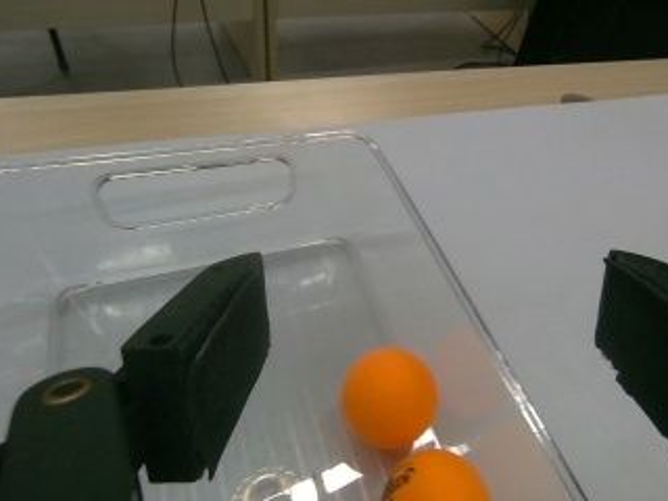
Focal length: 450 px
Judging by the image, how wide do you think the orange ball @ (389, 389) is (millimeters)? I'd say 38 millimeters.
